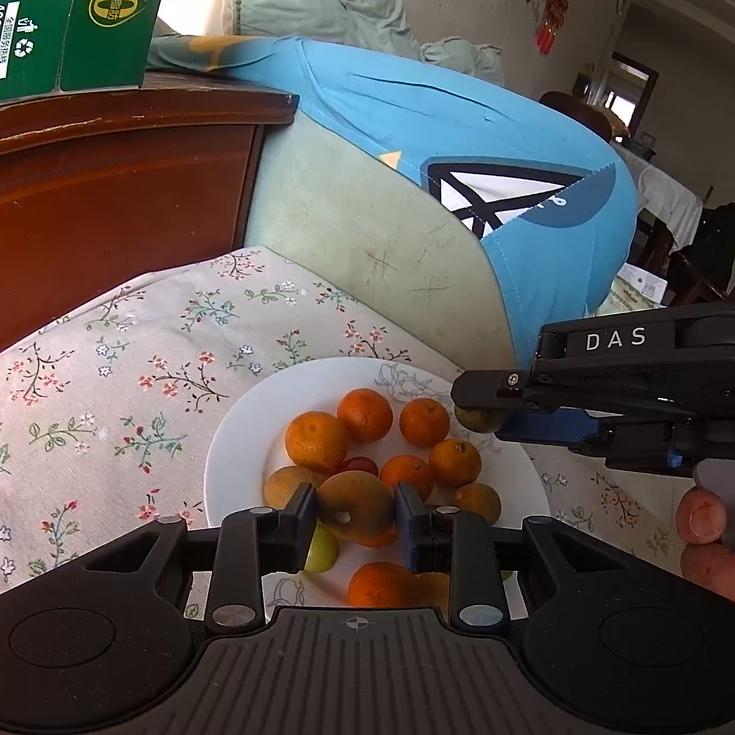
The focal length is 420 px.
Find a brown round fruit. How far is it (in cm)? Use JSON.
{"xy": [356, 506], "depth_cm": 13.7}
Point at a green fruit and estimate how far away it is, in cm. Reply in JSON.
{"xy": [481, 422], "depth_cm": 19.5}
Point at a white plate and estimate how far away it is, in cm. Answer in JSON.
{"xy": [246, 448], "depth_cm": 22.2}
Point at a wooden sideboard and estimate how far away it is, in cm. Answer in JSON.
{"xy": [39, 205], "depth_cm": 19.6}
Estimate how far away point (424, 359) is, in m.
0.33
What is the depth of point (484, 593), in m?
0.07
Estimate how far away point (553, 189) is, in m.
0.24
